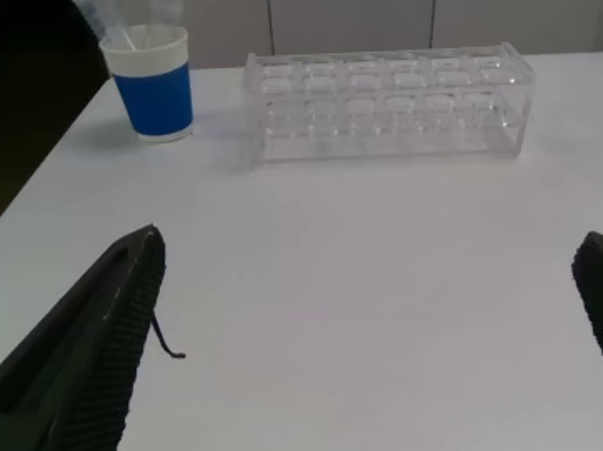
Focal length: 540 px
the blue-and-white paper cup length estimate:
0.106 m.
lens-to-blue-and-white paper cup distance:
0.469 m.
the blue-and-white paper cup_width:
0.064 m.
